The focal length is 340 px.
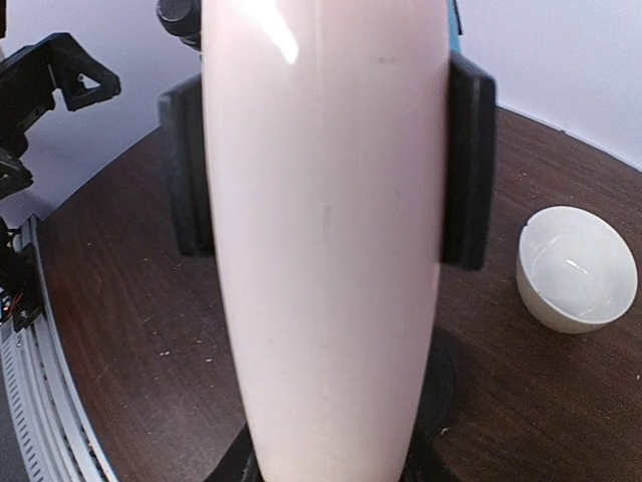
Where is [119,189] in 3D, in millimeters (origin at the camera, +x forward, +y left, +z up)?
(512, 357, 86)

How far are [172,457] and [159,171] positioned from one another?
0.44 m

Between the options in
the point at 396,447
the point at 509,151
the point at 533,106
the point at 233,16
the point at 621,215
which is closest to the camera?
the point at 233,16

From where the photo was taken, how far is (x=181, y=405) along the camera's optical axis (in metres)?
0.27

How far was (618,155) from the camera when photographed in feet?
1.26

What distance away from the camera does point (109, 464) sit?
23.4 centimetres

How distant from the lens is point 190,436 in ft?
0.82

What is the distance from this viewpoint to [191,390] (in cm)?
27.9

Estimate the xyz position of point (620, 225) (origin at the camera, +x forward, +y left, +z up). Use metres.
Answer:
(0.303, -0.355, 0.016)

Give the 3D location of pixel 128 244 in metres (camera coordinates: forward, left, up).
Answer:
(0.418, 0.273, -0.008)

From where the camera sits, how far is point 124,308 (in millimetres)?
350

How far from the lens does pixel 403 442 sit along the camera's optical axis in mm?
61

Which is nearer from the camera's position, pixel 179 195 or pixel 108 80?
pixel 179 195

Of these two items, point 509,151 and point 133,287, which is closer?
point 133,287

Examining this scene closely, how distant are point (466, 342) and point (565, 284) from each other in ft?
0.37

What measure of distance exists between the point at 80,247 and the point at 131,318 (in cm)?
20.5

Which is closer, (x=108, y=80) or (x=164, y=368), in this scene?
(x=108, y=80)

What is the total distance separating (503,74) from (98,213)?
70.6 centimetres

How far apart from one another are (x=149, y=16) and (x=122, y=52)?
3.76 inches

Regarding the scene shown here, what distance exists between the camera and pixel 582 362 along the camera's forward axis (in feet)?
0.75

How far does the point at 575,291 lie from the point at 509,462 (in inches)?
6.39

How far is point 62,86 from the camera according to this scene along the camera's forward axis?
0.19 meters

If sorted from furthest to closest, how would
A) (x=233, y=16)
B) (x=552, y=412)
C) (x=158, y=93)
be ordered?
(x=158, y=93), (x=552, y=412), (x=233, y=16)
